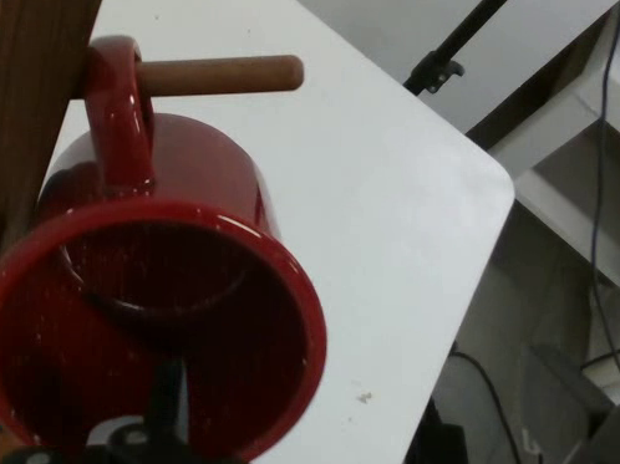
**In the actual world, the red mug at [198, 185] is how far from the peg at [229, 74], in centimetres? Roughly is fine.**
3 cm

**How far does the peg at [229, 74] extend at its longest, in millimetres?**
43 mm

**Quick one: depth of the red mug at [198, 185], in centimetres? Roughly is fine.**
21 cm

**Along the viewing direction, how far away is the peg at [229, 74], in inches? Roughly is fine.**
8 in

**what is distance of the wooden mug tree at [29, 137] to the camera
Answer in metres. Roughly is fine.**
0.22 m

